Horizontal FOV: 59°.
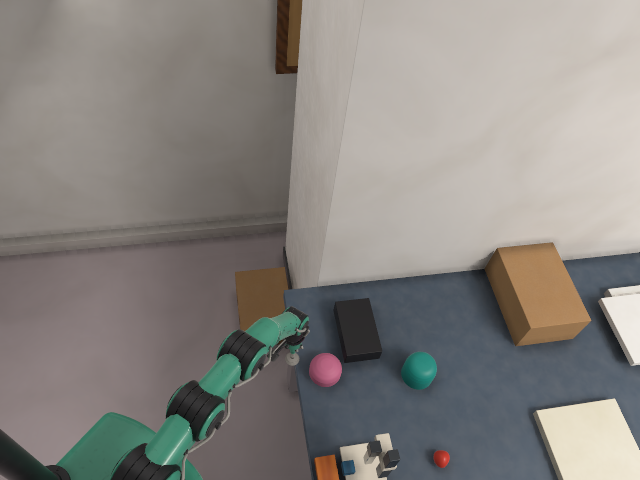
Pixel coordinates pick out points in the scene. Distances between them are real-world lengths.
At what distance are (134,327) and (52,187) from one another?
2.441ft

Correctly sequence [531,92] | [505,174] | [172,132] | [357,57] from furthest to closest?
[172,132] → [505,174] → [531,92] → [357,57]

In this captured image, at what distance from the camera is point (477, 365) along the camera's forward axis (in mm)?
1904

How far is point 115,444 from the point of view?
1.230m

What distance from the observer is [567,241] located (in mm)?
2076

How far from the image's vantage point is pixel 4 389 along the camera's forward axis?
2.470 metres

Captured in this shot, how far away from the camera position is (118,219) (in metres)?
2.851

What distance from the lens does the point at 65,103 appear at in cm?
222.6

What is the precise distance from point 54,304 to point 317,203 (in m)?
1.589

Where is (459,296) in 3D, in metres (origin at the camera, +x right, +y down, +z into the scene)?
(0.505, 0.204, 2.055)

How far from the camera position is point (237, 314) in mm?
2779

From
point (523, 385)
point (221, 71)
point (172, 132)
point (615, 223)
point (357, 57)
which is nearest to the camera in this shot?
point (357, 57)

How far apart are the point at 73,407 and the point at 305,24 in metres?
1.856

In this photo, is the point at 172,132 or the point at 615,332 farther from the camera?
the point at 172,132

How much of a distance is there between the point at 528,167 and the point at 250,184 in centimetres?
148.8

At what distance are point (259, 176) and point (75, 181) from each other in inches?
33.03

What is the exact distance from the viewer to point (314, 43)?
1.667m

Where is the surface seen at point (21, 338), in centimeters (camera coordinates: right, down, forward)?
(-137.2, 45.3, 261.1)

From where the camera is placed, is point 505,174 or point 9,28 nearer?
point 505,174

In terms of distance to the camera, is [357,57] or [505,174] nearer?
[357,57]

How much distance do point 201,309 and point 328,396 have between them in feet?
3.816

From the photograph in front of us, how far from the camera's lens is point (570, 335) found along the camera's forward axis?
6.437ft

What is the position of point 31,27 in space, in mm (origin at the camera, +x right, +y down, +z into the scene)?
(-989, -729, 1947)
